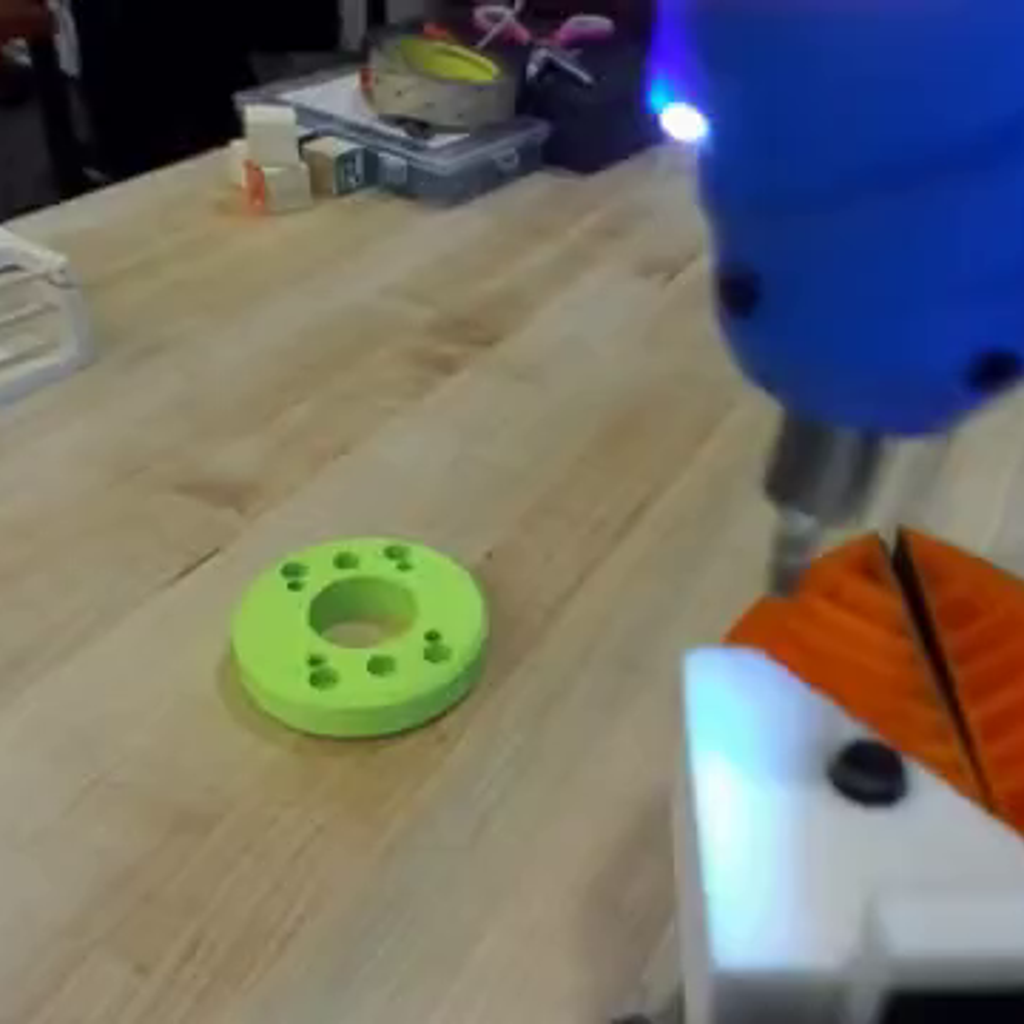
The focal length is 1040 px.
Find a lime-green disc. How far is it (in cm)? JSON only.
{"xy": [362, 612], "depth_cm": 39.0}
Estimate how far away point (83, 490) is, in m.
0.44
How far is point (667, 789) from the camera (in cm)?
34.9
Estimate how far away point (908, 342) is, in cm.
9.0
